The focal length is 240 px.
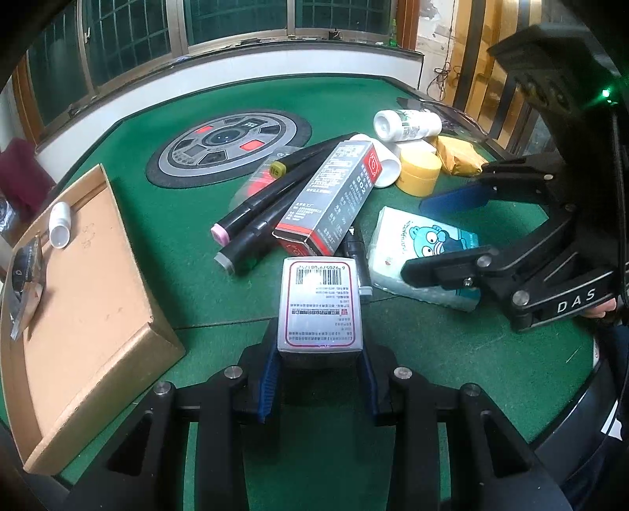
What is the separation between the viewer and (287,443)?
10.1cm

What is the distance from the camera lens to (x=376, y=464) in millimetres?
92

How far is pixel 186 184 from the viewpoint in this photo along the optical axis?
0.224m

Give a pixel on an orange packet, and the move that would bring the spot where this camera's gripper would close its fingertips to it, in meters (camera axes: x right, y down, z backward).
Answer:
(458, 157), offset (0.152, -0.150, -0.074)

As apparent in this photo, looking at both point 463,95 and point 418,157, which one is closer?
point 418,157

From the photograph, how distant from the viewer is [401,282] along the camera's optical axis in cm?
13.8

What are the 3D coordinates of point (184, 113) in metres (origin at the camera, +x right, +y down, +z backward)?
(-0.290, -0.339, -0.395)

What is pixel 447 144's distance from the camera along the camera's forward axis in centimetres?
21.1

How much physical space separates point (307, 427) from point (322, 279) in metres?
0.079

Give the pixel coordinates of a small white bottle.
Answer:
[59,224]

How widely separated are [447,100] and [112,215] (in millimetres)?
1702

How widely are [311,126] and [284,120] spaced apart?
0.049 meters

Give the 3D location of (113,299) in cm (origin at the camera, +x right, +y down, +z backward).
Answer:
(-16.2, 2.6, -14.2)

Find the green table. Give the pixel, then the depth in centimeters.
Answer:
(157,244), 17.8 centimeters

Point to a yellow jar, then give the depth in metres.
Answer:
(419, 177), 0.184 metres

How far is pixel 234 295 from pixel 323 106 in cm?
37.9

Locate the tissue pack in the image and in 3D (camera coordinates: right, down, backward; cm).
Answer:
(397, 244), at (5.1, -1.4, -14.3)

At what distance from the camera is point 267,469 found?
0.298ft

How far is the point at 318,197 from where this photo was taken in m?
0.143

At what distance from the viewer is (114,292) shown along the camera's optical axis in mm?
146

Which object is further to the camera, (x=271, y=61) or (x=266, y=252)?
(x=271, y=61)

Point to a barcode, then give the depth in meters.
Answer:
[306,278], 0.114 meters

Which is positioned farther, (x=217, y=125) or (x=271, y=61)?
(x=271, y=61)
